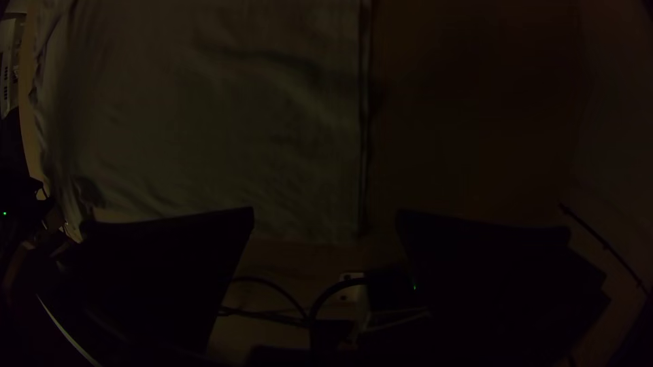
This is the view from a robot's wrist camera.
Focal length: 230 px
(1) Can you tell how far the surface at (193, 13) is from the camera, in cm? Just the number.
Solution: 14.6
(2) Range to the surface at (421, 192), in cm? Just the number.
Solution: 19.5
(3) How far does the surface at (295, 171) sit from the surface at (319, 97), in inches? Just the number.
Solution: 2.5
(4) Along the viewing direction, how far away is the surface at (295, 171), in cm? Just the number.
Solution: 19.0
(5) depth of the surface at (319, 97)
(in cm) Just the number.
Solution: 17.0
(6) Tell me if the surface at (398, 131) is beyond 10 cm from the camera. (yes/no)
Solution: Yes
